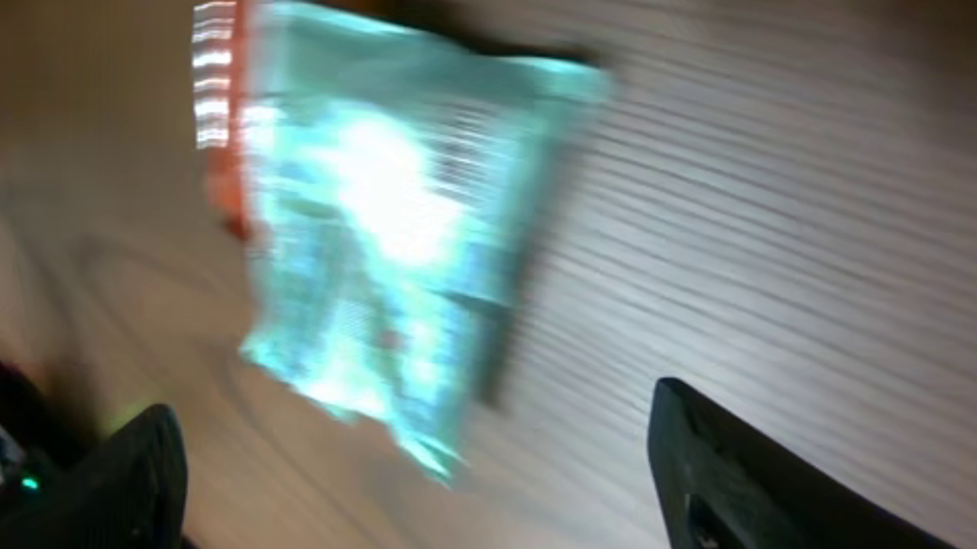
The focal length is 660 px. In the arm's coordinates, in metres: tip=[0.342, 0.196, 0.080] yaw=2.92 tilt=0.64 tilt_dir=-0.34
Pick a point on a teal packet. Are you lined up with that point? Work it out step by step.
Teal packet: at (410, 129)
Where the gripper would land, going straight down: (621, 241)
Gap right in the image ≈ -0.046 m
Gap up in the image ≈ 0.027 m
Image right, in the arm's axes = (cos(yaw), sin(yaw)) = (cos(2.92), sin(2.92)) = (-0.976, 0.220)
Image up, in the arm's axes = (-sin(yaw), cos(yaw)) = (-0.220, -0.976)
Move = gap right × image right + gap up × image up = -0.046 × (-0.976, 0.220) + 0.027 × (-0.220, -0.976) = (0.039, -0.036) m
Goal = tip + move = (0.342, 0.196) + (0.039, -0.036) = (0.381, 0.160) m
Distance to move = √(0.039² + (-0.036)²) = 0.053 m
Lined up (within 0.02 m)? 0.053 ≥ 0.02, so no
